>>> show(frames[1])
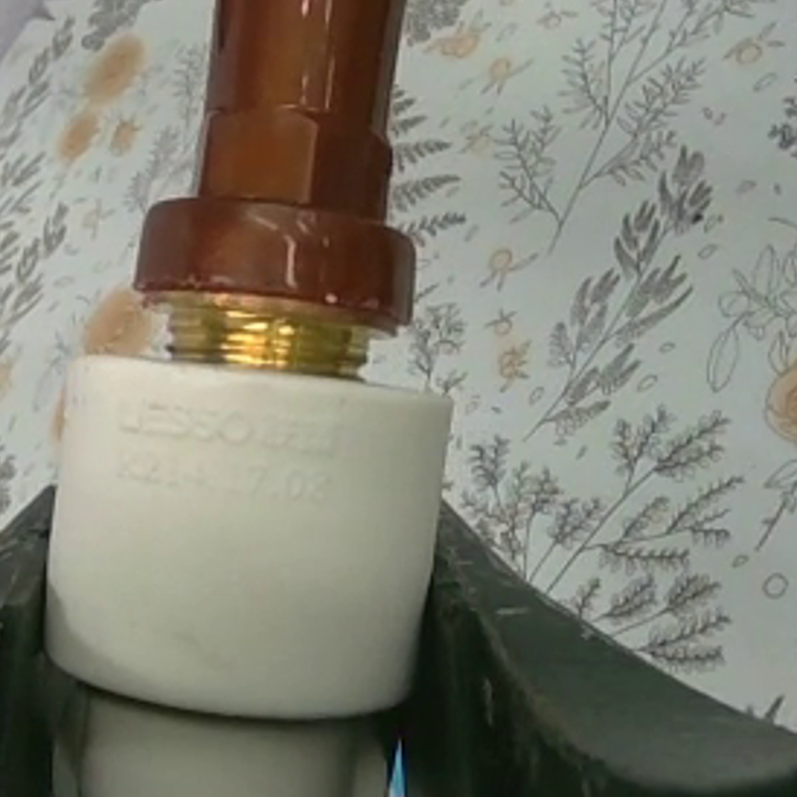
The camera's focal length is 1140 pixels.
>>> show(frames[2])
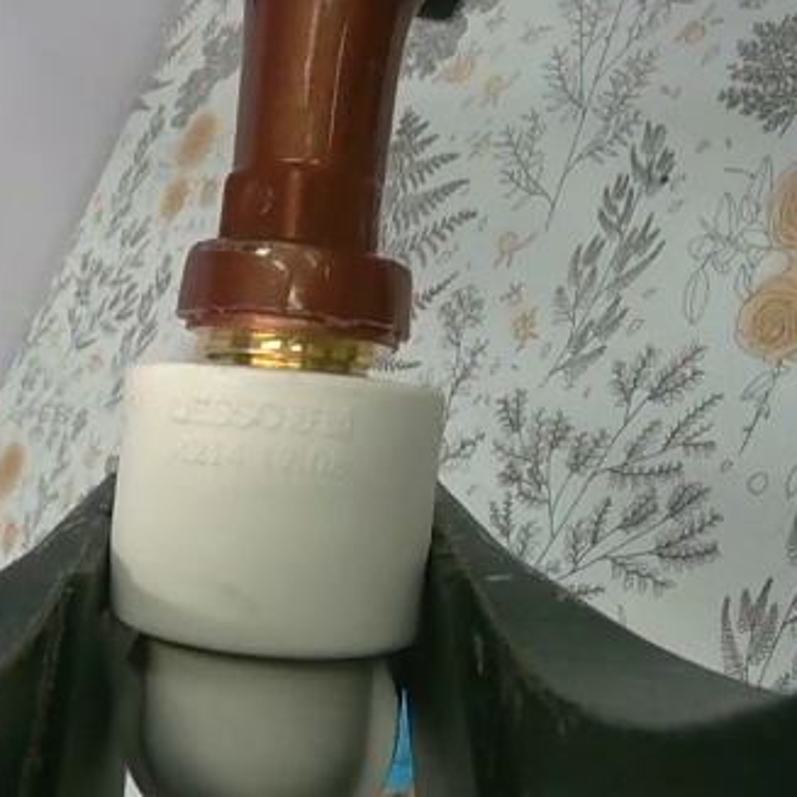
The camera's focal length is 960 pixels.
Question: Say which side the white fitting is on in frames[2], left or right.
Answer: left

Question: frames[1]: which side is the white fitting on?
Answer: left

